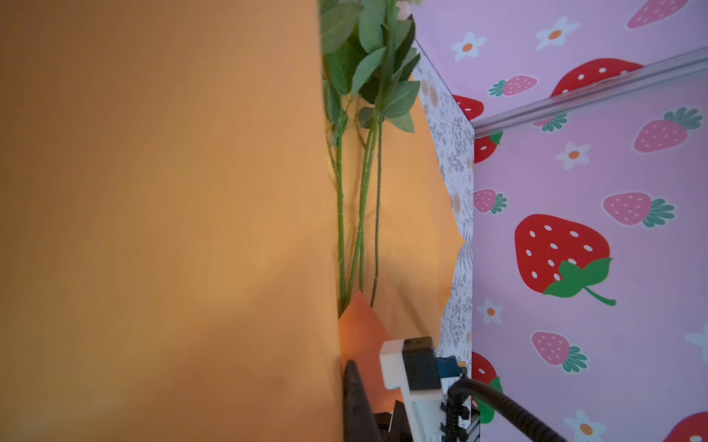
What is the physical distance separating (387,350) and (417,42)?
0.52 metres

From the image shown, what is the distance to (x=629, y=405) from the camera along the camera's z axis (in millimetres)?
467

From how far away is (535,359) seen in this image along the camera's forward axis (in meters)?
0.57

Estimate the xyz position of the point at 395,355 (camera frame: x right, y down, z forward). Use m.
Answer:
(0.044, 0.098, 0.209)

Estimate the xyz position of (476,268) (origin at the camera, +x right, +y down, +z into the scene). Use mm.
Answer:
(369, 97, 685)

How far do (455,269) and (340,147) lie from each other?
15.87 inches

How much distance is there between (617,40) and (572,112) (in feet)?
0.50

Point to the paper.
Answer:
(153,191)

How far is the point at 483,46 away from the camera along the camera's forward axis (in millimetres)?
479

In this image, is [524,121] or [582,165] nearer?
[582,165]

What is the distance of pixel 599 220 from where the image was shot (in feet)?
1.75

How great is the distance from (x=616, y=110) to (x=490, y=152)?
0.24m

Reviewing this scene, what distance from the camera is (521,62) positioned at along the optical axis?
0.51 m

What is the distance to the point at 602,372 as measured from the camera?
496 millimetres

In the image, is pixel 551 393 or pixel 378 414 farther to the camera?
pixel 551 393

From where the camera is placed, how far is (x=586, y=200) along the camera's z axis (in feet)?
1.81

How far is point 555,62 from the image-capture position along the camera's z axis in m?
0.51

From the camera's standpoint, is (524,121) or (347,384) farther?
(524,121)
